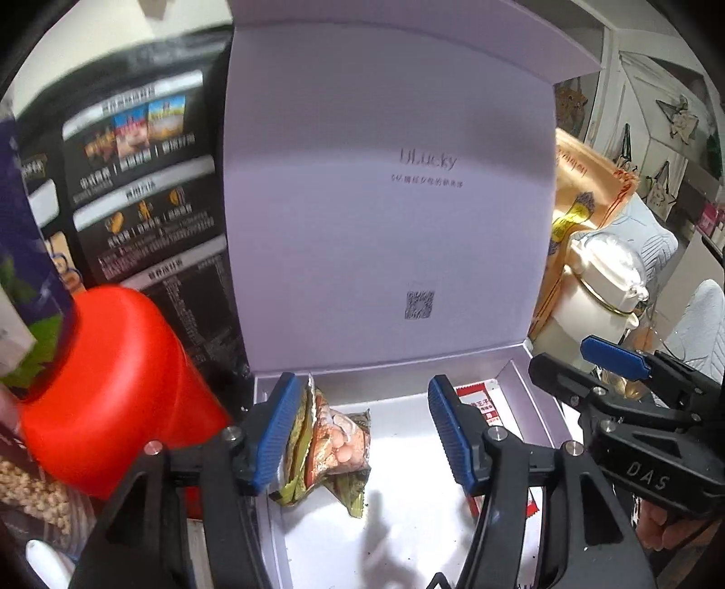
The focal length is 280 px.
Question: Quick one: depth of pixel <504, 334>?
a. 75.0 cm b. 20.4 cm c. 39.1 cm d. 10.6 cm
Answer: b

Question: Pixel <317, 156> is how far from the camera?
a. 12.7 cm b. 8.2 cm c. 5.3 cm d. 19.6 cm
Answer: a

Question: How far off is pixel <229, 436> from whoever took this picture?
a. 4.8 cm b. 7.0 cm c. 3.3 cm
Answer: b

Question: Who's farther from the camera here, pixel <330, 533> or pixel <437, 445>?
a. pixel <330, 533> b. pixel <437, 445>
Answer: b

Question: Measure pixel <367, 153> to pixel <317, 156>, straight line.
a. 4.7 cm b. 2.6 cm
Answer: b

